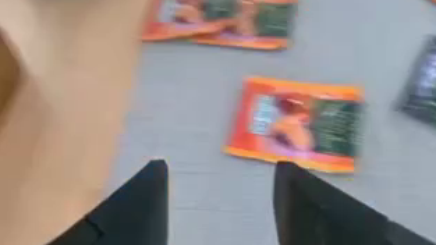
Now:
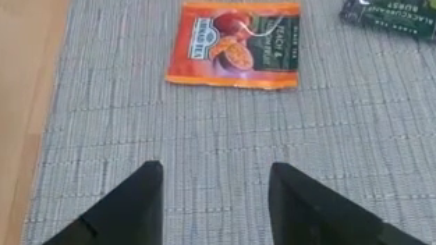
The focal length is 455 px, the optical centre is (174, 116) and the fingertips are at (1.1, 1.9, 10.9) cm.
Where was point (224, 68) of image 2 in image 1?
[283, 146]
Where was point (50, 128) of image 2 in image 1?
[111, 185]
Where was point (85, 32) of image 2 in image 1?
[152, 96]
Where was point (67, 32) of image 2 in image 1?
[135, 94]
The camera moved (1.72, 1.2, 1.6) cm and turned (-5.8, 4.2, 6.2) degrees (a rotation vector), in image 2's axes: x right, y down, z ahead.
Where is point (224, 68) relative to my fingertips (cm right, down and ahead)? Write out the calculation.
Match in image 1: (283, 146)
Lens distortion: small
With the camera's turn undone = (283, 146) rotated by (5.8, -4.2, -6.2) degrees = (248, 90)
Shift in x = 248 − 224 = 24 px
Pixels from centre = 248 − 174 = 74 px
Depth = (focal length × move right − pixels from centre × move ahead) ÷ shift = (455 × 1.72 − 74 × 1.6) ÷ 24 = (782.6 − 118.4) ÷ 24 = 664.2 ÷ 24 = 27.7 cm
Right of the camera = (x − centre x) × depth ÷ focal length = (224 − 174) × 27.7 ÷ 455 = 3.0 cm
Down from the camera = (y − centre y) × depth ÷ focal length = (68 − 116) × 27.7 ÷ 455 = -2.9 cm
From the fingertips = (right, down, depth) − fingertips = (3.0, -2.9, 27.7) − (1.1, 1.9, 10.9) = (1.9, -4.8, 16.8) cm
Is that point where the fingertips would close? no
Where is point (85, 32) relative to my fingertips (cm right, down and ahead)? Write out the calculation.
Match in image 1: (152, 96)
Lens distortion: small
With the camera's turn undone = (152, 96) rotated by (5.8, -4.2, -6.2) degrees = (113, 54)
Shift in x = 113 − 85 = 28 px
Pixels from centre = 113 − 174 = -61 px
Depth = (focal length × move right − pixels from centre × move ahead) ÷ shift = (455 × 1.72 − (-61) × 1.6) ÷ 28 = (782.6 − (-97.6)) ÷ 28 = 880.2 ÷ 28 = 31.4 cm
Right of the camera = (x − centre x) × depth ÷ focal length = (85 − 174) × 31.4 ÷ 455 = -6.1 cm
Down from the camera = (y − centre y) × depth ÷ focal length = (32 − 116) × 31.4 ÷ 455 = -5.8 cm
From the fingertips = (right, down, depth) − fingertips = (-6.1, -5.8, 31.4) − (1.1, 1.9, 10.9) = (-7.2, -7.7, 20.5) cm
Is that point where the fingertips would close? no
